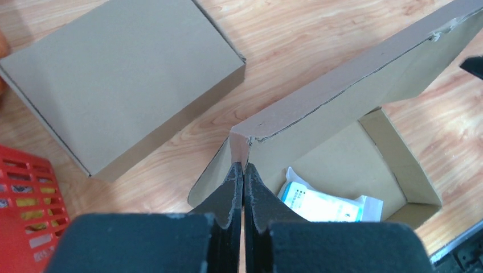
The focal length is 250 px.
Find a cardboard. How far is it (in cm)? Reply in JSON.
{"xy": [119, 78], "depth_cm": 32.4}
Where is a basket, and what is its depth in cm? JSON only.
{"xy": [34, 217], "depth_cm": 26.8}
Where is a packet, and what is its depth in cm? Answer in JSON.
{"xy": [319, 207], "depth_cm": 36.3}
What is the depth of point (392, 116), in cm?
45.6
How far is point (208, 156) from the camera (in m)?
0.391
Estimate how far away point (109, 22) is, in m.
0.331
